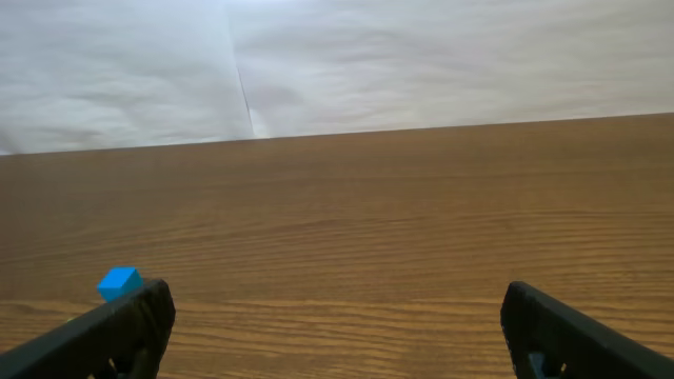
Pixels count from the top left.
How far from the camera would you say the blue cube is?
That's 13.0 in.
